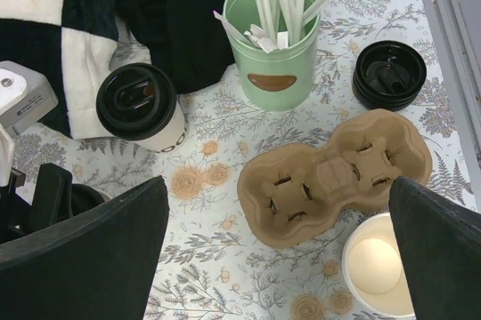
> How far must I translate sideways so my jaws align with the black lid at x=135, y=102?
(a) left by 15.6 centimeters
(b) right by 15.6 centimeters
(a)
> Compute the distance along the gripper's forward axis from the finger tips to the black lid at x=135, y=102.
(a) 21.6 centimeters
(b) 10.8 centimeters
(a)
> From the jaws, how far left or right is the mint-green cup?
left by 0.2 centimeters
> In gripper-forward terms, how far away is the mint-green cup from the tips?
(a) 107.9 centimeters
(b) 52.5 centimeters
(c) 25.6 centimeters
(c)
